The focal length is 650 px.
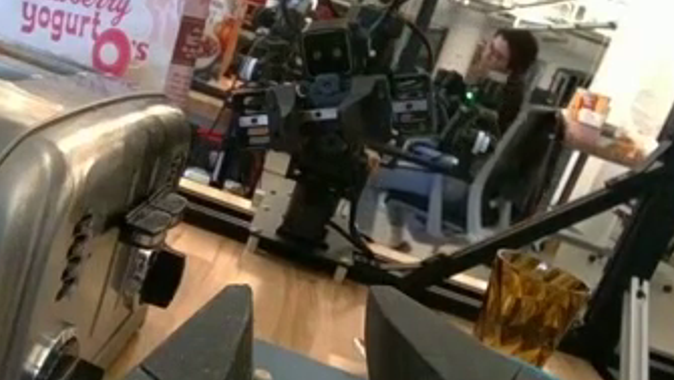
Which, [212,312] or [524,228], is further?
[524,228]

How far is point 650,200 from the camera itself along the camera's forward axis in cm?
75.8

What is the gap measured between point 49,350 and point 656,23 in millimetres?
5466

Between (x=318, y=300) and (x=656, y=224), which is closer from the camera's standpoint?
(x=318, y=300)

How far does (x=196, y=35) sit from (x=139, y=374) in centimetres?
51.8

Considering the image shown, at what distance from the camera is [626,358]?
2.419 ft

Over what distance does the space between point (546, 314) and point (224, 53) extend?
1.590m

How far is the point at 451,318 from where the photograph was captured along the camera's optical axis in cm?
77.9

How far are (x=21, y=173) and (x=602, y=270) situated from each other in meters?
0.711

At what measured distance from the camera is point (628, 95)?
502.0 centimetres

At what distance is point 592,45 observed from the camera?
539.0 cm

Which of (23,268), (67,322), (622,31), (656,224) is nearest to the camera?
(23,268)

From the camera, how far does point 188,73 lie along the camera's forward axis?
56.1 cm

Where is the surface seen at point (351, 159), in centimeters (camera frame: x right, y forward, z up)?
(1.4, 75.2, 3.4)

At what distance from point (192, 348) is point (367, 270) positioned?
0.703 metres

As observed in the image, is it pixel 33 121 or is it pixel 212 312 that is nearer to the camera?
pixel 212 312

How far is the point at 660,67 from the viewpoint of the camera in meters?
4.952

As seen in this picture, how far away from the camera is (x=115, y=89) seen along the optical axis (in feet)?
1.232

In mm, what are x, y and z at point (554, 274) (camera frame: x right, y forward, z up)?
(207, 655, -82)

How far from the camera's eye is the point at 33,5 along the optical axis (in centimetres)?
56.5

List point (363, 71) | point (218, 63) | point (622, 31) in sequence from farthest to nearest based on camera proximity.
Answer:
1. point (622, 31)
2. point (218, 63)
3. point (363, 71)

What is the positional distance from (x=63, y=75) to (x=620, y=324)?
2.199ft

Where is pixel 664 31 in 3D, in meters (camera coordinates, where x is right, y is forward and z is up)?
(2.329, 4.978, 1.137)
